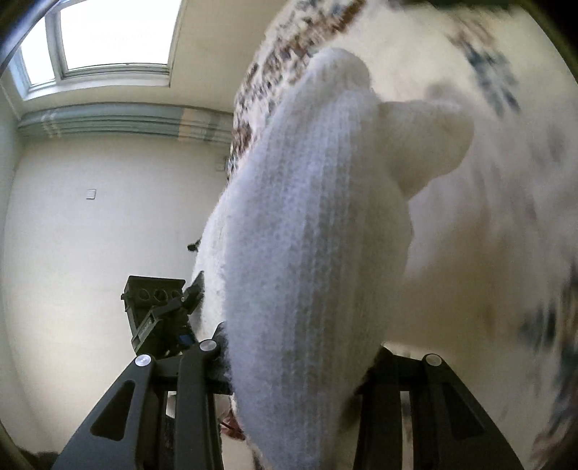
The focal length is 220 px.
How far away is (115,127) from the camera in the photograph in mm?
1240

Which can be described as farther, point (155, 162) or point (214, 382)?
point (155, 162)

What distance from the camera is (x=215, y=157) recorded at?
189.1 centimetres

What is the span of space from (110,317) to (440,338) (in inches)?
77.17

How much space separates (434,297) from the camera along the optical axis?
0.426ft

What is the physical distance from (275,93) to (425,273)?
48.8 cm

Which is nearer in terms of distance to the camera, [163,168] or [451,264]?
[451,264]

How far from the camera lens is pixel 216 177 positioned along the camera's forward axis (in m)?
1.890

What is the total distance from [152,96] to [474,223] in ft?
6.470

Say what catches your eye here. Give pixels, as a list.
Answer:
- loose cuff (430,145)
- cream wall (90,235)

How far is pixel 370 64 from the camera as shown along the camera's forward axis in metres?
0.183

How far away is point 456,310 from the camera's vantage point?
11.2 cm

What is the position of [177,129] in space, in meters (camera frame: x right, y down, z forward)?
(-0.917, -0.945, 1.495)

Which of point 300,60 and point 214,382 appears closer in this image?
point 214,382

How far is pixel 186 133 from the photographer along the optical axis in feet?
5.125

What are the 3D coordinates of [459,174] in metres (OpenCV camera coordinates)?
(0.120, -0.049, 0.115)

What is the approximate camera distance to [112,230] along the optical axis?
1.380 meters

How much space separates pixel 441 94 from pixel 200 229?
188.3cm
